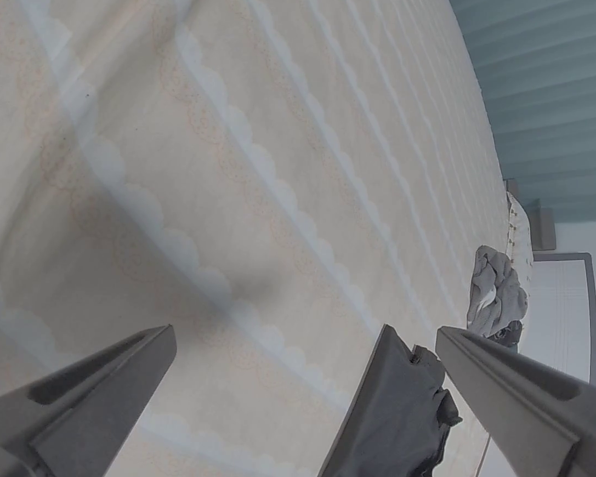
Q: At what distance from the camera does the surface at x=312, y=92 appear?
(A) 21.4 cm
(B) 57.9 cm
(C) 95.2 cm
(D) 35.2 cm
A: A
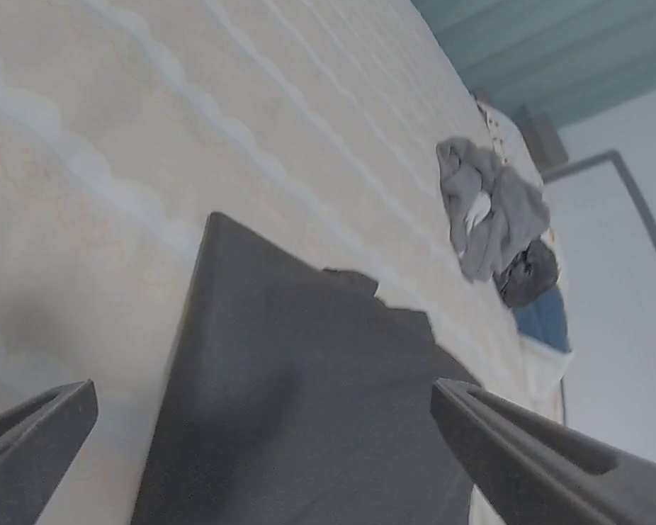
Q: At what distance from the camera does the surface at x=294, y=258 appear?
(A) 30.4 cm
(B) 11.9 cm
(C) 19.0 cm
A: C
